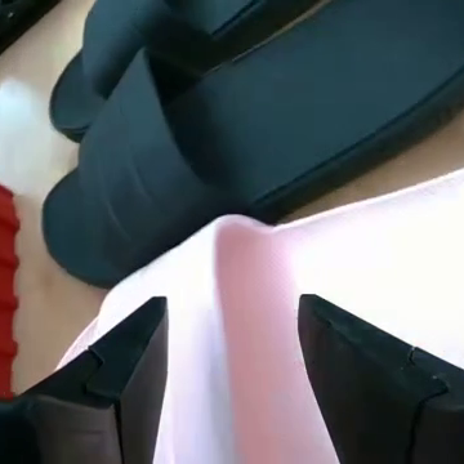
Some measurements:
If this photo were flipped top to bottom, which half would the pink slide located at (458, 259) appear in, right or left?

right

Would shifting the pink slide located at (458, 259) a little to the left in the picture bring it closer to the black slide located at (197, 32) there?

yes

